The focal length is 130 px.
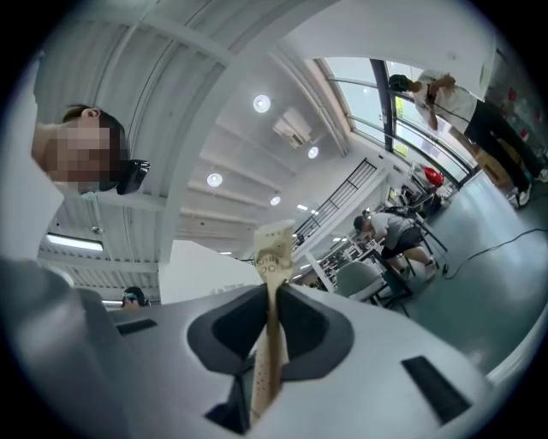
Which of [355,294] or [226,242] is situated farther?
[226,242]

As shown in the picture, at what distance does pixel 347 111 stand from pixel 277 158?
141.05 inches

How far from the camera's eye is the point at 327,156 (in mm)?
6325

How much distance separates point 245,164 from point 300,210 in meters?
3.912

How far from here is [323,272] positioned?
571.3cm

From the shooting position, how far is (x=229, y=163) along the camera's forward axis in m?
5.145

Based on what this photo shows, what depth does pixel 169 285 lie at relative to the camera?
214.6cm

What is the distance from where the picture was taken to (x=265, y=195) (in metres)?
7.594

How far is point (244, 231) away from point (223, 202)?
2963mm

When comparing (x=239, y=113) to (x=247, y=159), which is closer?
(x=239, y=113)

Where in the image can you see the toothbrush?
(275, 249)

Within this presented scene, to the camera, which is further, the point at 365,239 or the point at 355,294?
the point at 365,239

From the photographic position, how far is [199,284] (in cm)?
296.1

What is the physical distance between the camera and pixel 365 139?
4.085 metres

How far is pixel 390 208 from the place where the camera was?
139.0cm

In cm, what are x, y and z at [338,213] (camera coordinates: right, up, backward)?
(279.9, 35.5, -549.7)

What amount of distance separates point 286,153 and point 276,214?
12.309 ft

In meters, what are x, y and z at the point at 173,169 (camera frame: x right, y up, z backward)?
(-1.349, 0.686, -1.356)
